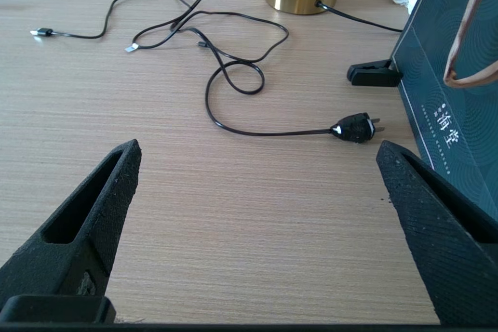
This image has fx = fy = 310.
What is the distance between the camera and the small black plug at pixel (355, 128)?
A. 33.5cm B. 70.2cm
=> A. 33.5cm
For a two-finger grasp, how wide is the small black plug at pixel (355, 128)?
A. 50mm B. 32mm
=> B. 32mm
